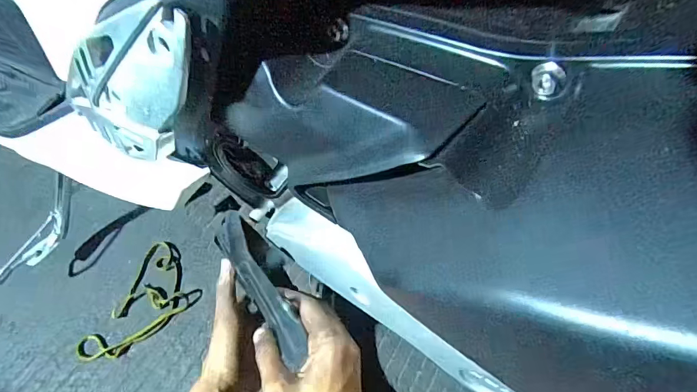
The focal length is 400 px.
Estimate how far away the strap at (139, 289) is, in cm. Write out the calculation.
Opposite edges: (173, 243), (84, 361)
Physical size ≈ 22.5 cm
Size in pixels = sqrt((173 - 84)^2 + (361 - 243)^2) = 148 px
Distance = focal length * physical size / size in pixels = 400 * 22.5 / 148 = 60.8 cm
